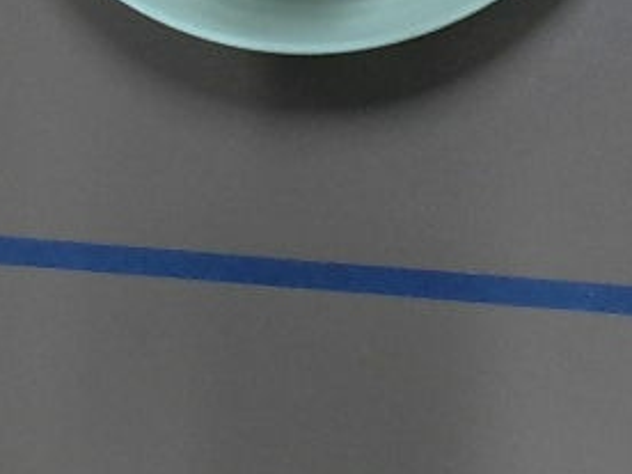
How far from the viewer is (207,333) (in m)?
0.376

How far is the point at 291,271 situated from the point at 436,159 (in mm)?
64

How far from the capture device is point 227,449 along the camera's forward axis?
1.227ft

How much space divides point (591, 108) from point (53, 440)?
0.220 meters

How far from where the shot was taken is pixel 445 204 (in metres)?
0.364

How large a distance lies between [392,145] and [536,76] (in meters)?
0.055

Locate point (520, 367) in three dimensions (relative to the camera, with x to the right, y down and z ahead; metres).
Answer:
(0.070, 0.045, 0.357)

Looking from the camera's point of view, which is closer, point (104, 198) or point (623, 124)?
point (623, 124)

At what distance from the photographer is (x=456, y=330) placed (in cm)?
36.2

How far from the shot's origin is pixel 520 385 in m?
0.357

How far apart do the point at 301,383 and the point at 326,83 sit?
0.105m

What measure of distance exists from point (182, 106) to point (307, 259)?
0.070 meters

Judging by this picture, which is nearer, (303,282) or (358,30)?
(358,30)

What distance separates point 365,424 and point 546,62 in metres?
0.140

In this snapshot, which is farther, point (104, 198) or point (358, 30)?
point (104, 198)

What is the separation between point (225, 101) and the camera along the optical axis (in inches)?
14.89

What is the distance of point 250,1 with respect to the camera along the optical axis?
36.1 centimetres

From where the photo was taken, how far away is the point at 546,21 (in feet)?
1.179

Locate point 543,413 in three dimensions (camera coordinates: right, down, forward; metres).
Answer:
(0.078, 0.061, 0.355)

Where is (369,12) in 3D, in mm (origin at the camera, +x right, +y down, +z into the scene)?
(18, -75, 352)

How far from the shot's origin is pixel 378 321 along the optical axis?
36.6 cm
